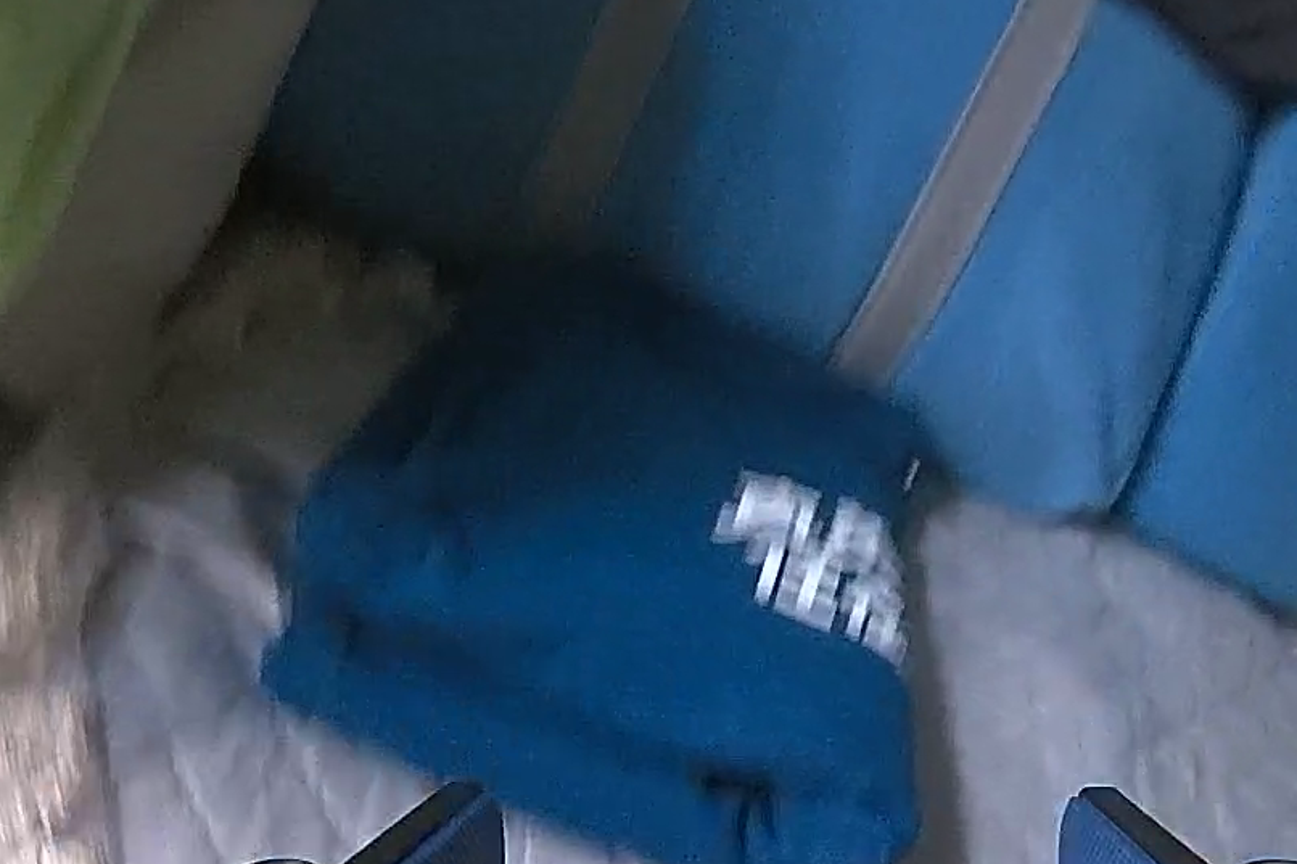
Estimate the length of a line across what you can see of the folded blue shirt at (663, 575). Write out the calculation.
True size ~ 23.7 cm
Endpoints: (348, 442), (906, 679)
Size in pixels = sqrt((906 - 348)**2 + (679 - 442)**2) = 606 px
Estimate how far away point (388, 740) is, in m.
0.38
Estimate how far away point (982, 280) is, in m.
0.65
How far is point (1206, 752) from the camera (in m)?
0.62
